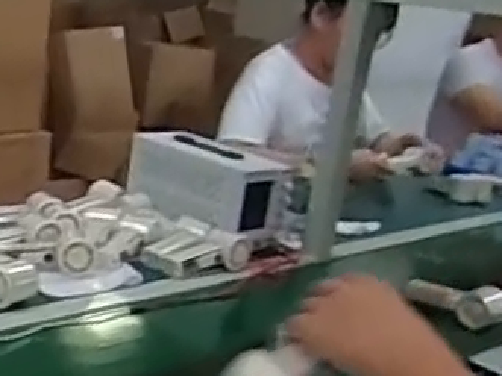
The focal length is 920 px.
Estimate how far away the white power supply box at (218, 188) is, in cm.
157.5
